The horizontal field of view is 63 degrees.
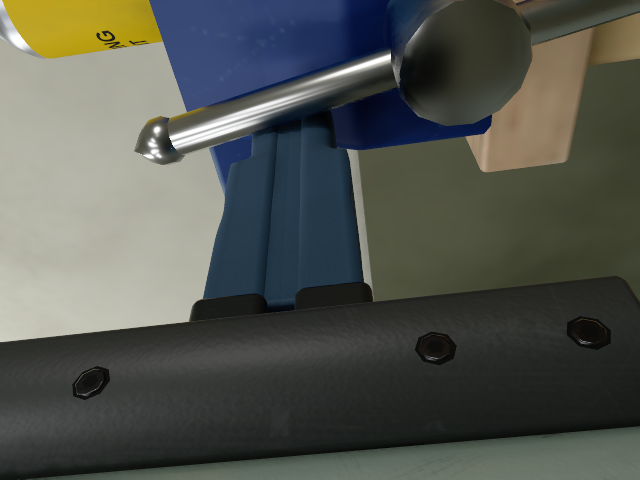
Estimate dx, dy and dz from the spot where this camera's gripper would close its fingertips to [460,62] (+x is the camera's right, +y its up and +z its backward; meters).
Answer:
(0.036, 0.009, 0.041)

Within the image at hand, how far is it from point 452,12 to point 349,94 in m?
0.029

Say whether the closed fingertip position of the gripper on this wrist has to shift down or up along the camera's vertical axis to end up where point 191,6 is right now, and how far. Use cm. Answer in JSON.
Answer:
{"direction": "up", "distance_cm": 3.8}

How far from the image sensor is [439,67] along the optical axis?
11.0 cm

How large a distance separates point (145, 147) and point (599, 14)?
108 mm

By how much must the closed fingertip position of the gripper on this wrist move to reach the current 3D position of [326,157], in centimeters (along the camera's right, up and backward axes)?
(0.7, -1.0, 3.6)

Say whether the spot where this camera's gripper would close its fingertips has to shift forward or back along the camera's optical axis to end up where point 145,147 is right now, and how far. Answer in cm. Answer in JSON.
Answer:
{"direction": "back", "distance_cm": 2.1}

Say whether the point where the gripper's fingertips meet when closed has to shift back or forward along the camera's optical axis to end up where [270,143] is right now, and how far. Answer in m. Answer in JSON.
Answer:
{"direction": "back", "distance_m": 0.027}

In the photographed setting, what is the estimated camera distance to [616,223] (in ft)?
4.075

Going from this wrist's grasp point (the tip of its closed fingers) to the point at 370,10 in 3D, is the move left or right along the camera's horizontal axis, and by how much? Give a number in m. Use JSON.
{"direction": "right", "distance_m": 0.019}

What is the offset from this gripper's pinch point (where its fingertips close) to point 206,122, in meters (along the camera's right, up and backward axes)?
(-0.022, 0.000, 0.024)

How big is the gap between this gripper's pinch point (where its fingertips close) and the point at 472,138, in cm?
18.5

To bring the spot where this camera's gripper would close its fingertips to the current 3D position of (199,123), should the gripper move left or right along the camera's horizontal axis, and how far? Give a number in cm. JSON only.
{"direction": "left", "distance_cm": 2.4}

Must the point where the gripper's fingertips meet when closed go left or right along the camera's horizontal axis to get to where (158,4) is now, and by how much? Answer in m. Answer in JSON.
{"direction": "left", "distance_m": 0.041}

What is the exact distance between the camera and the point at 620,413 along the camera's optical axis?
0.174 ft

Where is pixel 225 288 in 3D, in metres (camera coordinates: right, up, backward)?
(-0.016, -0.008, -0.088)

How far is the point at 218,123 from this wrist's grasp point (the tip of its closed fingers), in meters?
0.031

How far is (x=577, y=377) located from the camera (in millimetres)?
57

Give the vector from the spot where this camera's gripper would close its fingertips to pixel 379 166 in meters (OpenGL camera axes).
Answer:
(0.135, 0.131, -0.971)
